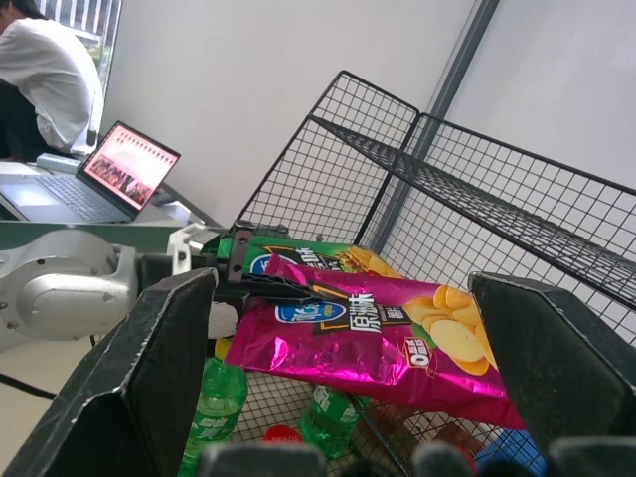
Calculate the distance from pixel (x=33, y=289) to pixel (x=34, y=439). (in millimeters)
Approx. 212 millimeters
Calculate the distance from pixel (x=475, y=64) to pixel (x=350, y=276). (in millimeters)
Approx. 693 millimeters
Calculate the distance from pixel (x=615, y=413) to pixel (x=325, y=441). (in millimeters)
Approx. 409 millimeters
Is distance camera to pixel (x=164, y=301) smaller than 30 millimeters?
No
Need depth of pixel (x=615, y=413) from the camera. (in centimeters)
Approx. 5.9 centimeters
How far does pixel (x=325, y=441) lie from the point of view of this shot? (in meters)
Approx. 0.419 meters
